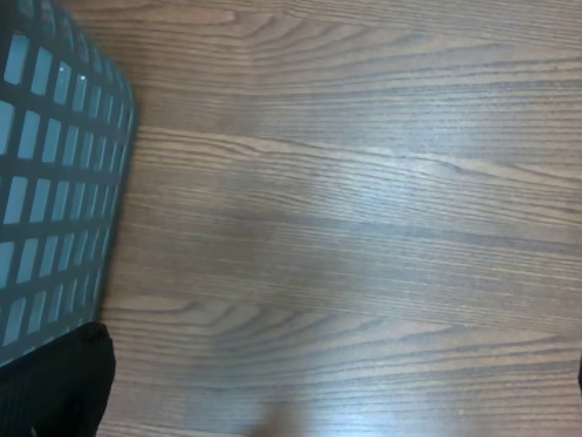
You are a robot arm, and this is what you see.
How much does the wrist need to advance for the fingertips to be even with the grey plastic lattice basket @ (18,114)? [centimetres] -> 15.3
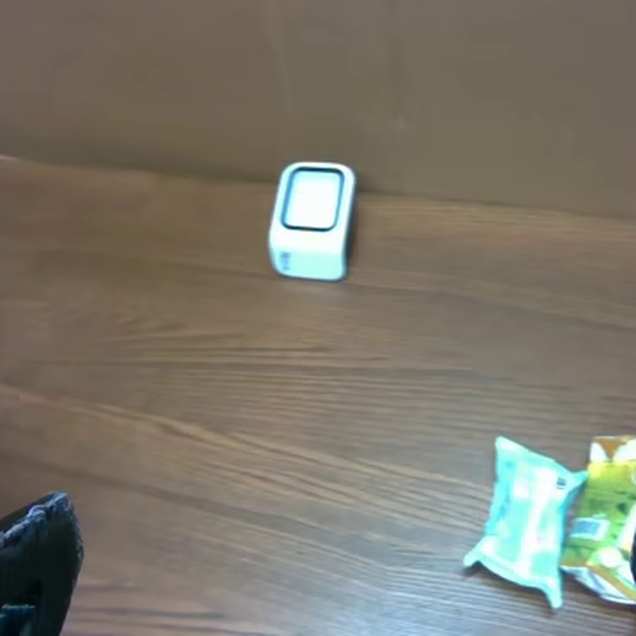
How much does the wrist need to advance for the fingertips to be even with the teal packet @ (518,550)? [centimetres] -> 28.6
